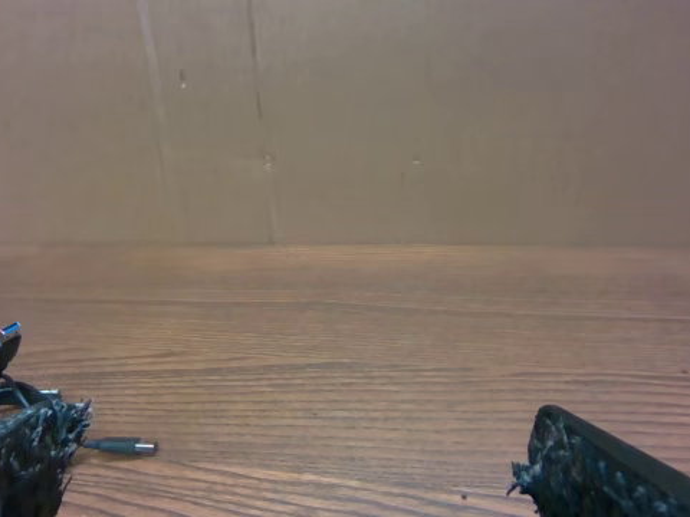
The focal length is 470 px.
Is the point at (670, 401) or is the point at (312, 486) the farther one from the camera? Answer: the point at (670, 401)
Measure the straight-line distance from the point at (314, 417) to the point at (312, 486). Answer in centimetres. Answer: 6.0 centimetres
Could you estimate how far the point at (114, 65) is from the camera? Answer in centimetres. Answer: 57.3 centimetres
Camera-to-point at (59, 310) range? Answer in centimetres. Answer: 50.3 centimetres
For this image, determine the depth of the point at (314, 417). Answer in centimetres. Answer: 35.0 centimetres
Tell me the distance from the camera to the point at (677, 82). Answer in centimetres. Answer: 52.6 centimetres
Depth reading at the point at (147, 181)? Answer in centimetres. Answer: 63.4 centimetres
